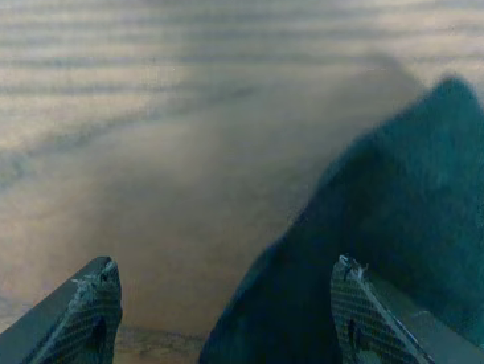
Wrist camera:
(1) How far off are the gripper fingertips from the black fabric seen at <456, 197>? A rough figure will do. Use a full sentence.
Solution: The gap from the gripper tips to the black fabric seen at <456, 197> is around 3 inches.
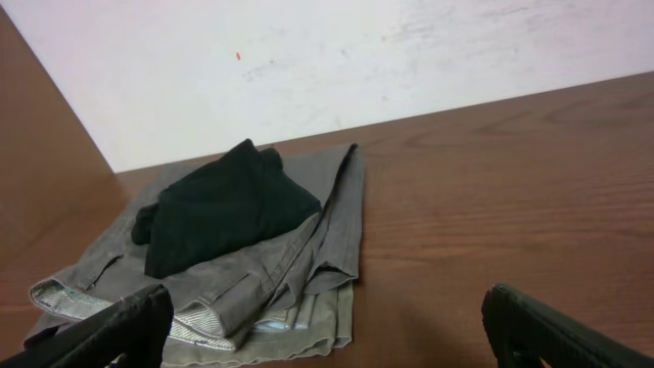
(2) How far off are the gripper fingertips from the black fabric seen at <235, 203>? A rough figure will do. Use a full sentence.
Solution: The gap from the gripper tips to the black fabric seen at <235, 203> is around 10 inches.
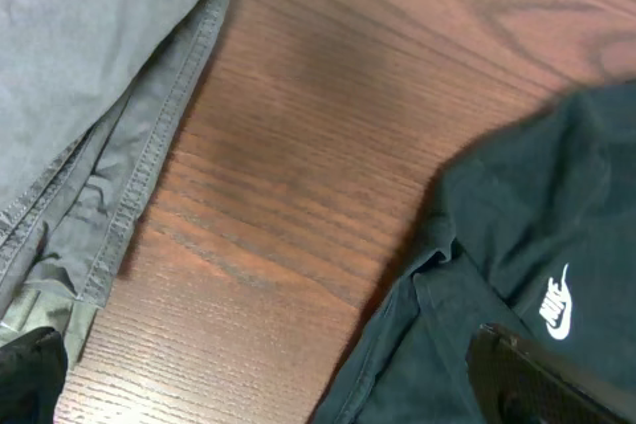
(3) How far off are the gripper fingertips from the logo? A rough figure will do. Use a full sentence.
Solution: The gap from the gripper tips to the logo is around 11 inches.
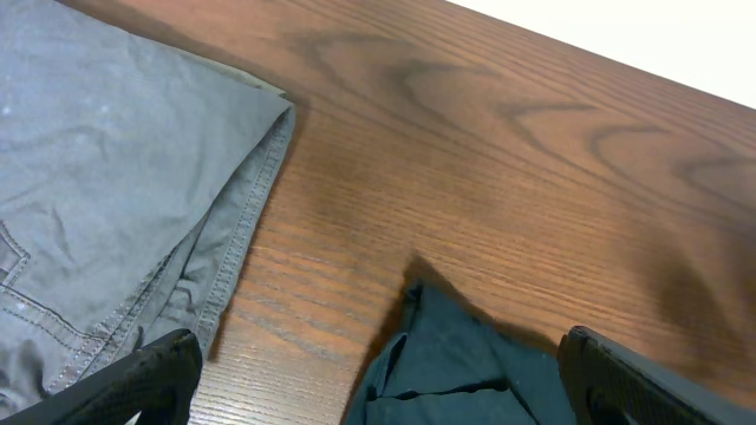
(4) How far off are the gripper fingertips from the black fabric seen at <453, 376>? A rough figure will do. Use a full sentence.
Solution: The gap from the gripper tips to the black fabric seen at <453, 376> is around 9 inches.
